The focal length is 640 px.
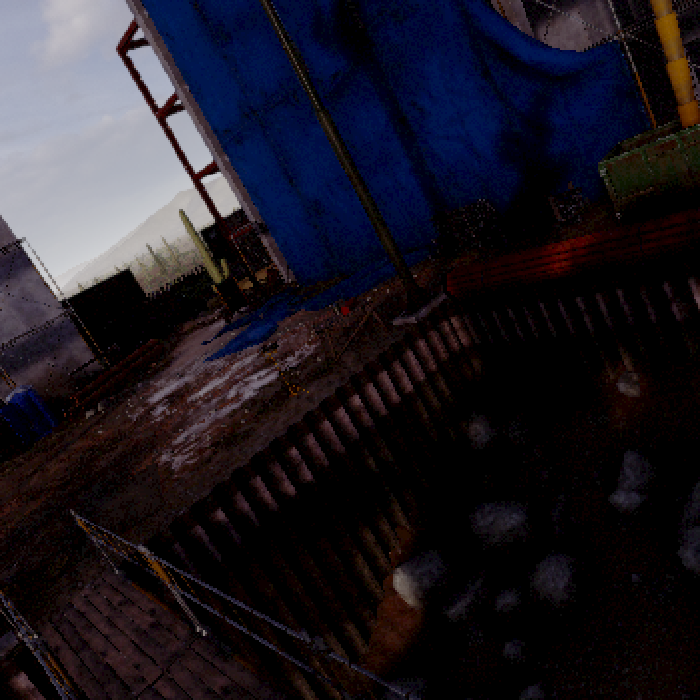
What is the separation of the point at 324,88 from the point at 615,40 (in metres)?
11.0

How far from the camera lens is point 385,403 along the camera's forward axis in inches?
615

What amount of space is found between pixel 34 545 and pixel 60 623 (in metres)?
5.56

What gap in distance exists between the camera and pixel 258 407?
16.8 m

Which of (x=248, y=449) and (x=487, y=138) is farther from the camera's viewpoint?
(x=487, y=138)

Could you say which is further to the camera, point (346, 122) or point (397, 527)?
point (346, 122)

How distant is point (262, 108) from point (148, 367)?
14560mm

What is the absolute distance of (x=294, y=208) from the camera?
29783 mm

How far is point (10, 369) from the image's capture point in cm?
3268

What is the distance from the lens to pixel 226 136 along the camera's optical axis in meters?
30.5

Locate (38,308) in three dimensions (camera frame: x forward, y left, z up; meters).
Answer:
(33.54, 15.46, 2.17)

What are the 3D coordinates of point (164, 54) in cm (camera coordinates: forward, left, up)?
(3386, 949, 1546)

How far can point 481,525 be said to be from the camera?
14.2 meters

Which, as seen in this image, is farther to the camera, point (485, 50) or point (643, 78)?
point (643, 78)

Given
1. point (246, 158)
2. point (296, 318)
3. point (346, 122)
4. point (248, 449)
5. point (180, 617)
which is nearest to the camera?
point (180, 617)

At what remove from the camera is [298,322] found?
82.1 ft

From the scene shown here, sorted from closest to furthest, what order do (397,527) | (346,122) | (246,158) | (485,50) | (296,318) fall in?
(397,527)
(485,50)
(346,122)
(296,318)
(246,158)

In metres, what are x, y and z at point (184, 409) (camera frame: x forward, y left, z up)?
(20.91, 5.15, -1.87)

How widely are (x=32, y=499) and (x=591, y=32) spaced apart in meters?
24.1

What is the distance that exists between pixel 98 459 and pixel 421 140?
49.4ft

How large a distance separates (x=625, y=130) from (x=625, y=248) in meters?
6.43

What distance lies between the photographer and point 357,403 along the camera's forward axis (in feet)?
49.3

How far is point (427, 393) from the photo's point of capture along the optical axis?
53.5 feet
